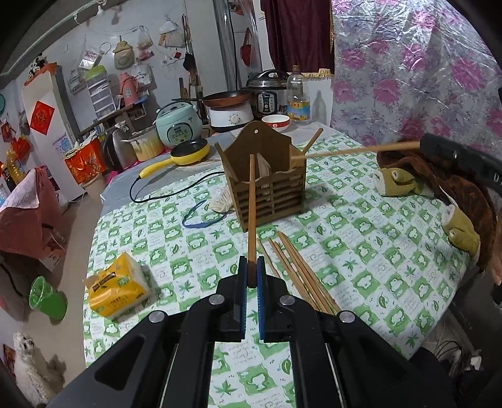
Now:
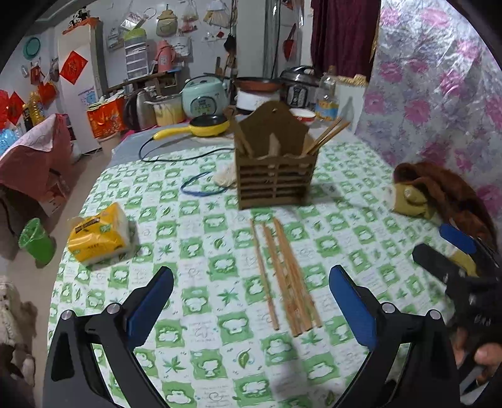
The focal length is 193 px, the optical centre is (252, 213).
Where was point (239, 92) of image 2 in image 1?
[210, 110]
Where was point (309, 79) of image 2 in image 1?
[276, 83]
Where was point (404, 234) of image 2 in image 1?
[400, 214]
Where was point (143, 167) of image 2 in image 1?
[138, 209]
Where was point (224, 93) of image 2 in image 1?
[196, 115]
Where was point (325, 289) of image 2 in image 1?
[341, 285]
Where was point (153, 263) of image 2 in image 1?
[178, 302]
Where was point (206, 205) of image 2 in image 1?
[212, 235]
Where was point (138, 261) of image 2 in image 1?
[163, 303]
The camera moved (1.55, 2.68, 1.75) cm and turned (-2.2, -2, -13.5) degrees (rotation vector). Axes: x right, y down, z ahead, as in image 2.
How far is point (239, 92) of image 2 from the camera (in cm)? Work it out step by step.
Same point in image 1: (210, 110)
Lens distortion: too large to triangulate
Depth ≈ 80.3 cm
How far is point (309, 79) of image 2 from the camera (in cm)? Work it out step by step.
Same point in image 1: (276, 83)
Lens distortion: too large to triangulate
Depth ≈ 76.1 cm
